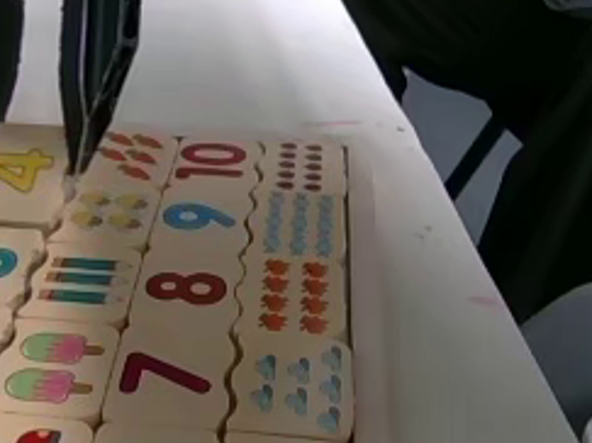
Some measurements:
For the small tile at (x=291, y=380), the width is 0.028 m.
